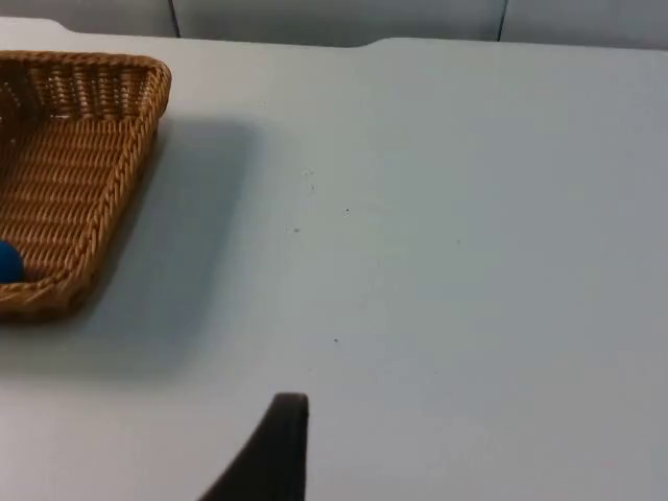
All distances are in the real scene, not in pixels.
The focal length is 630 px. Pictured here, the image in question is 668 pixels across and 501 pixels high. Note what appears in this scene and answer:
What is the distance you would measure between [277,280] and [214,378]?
0.320 feet

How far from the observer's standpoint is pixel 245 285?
499mm

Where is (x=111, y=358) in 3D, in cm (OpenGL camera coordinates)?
(-15.8, -6.4, -45.6)

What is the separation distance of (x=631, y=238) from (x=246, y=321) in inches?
12.66

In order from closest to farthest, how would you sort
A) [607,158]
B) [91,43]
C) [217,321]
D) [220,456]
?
[220,456]
[217,321]
[607,158]
[91,43]

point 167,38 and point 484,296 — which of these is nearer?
point 484,296

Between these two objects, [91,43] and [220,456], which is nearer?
[220,456]

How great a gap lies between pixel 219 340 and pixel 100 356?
8.4 cm

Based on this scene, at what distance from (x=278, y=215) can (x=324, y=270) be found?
0.251 ft

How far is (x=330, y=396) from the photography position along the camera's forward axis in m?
0.432

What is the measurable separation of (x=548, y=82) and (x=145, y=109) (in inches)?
16.45

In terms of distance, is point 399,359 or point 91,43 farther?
point 91,43

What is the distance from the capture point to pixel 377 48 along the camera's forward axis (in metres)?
0.737

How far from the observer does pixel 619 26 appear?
0.743m

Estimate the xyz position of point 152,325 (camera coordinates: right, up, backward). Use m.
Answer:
(-0.134, -0.042, -0.475)

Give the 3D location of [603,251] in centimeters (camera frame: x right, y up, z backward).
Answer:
(21.9, 1.4, -51.9)

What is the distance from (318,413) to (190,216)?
0.732 ft

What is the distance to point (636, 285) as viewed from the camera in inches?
19.49

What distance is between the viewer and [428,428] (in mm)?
416

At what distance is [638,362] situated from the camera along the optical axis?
1.469ft

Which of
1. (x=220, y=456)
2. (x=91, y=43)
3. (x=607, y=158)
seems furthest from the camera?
(x=91, y=43)

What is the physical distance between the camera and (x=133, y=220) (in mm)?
549

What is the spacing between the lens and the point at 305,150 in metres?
0.611
